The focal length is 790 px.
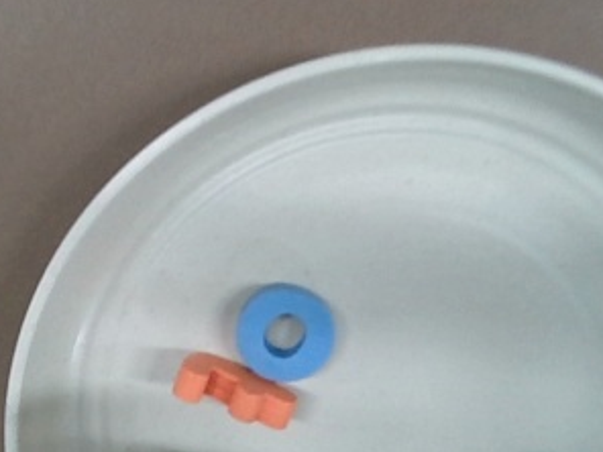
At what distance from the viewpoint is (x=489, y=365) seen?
214mm

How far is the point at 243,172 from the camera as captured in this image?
19.5cm

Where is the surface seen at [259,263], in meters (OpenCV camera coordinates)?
(-0.011, 0.010, 0.204)

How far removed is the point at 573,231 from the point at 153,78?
11.3cm

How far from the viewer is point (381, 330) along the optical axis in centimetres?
21.0

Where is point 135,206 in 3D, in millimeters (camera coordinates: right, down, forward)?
(-39, -5, 184)

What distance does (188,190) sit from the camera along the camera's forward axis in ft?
0.627

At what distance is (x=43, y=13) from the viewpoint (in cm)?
19.2

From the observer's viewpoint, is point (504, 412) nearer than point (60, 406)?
No

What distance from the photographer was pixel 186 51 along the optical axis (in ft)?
0.643

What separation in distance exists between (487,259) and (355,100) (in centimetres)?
5.5

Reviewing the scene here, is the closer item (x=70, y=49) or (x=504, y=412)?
(x=70, y=49)

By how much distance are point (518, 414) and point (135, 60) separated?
0.138 meters

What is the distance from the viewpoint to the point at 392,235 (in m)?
0.205

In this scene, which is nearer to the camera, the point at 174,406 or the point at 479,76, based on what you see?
the point at 479,76

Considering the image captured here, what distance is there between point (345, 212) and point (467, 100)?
0.132 feet

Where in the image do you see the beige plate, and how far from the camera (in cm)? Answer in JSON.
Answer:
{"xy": [559, 290], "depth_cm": 21.0}

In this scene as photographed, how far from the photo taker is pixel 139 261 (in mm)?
195
